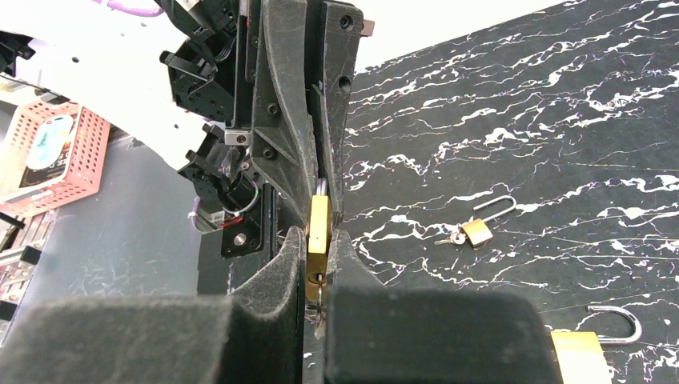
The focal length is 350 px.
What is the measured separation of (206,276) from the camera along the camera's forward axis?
52.5cm

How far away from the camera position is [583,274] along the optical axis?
37.6cm

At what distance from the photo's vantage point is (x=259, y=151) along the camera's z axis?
21.6 centimetres

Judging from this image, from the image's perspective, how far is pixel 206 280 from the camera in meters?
0.522

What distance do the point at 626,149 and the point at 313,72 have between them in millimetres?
452

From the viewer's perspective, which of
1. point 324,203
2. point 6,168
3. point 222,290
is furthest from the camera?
point 6,168

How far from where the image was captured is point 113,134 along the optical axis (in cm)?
84.0

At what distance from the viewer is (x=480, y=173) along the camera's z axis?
48.2 cm

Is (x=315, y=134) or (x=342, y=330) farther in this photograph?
(x=315, y=134)

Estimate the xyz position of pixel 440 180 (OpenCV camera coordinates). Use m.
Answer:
(0.143, -0.022, 0.495)

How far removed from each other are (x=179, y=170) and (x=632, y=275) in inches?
21.40

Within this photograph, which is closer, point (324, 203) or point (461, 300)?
point (461, 300)

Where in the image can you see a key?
(319, 294)

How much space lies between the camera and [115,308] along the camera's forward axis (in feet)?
0.106

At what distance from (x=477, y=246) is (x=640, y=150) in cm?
23.9

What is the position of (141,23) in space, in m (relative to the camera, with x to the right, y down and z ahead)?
(-0.178, -0.154, 0.308)

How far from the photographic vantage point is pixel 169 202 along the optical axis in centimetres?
64.7

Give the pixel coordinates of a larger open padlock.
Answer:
[580,350]

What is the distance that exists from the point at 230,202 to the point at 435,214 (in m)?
0.305
